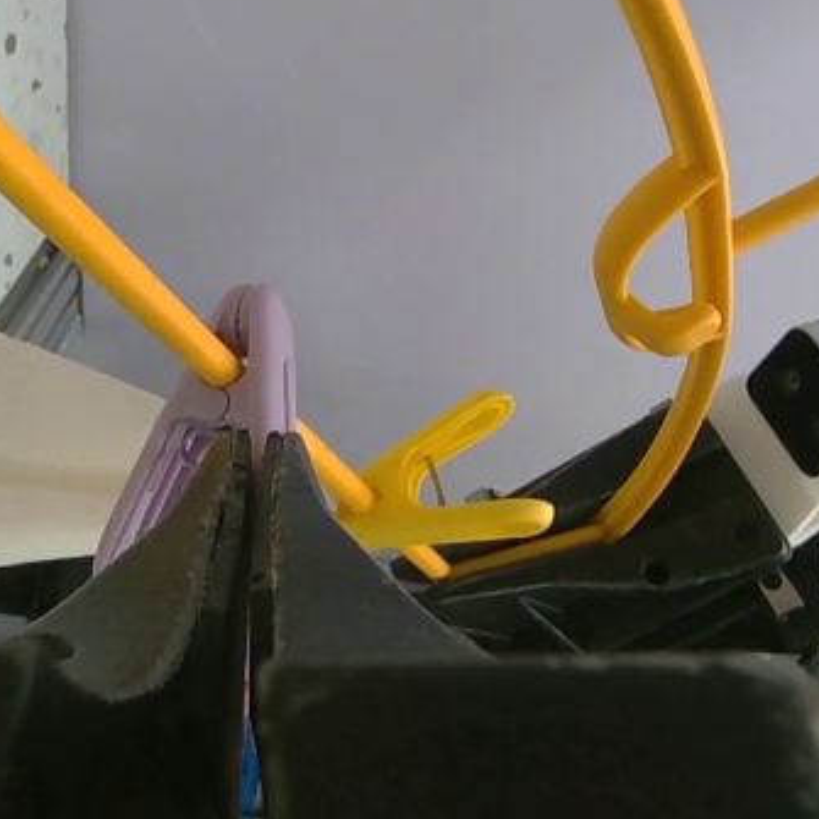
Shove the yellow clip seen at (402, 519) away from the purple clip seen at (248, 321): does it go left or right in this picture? right
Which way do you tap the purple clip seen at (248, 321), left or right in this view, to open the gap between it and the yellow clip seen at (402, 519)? left
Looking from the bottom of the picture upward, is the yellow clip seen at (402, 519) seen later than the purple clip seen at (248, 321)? no
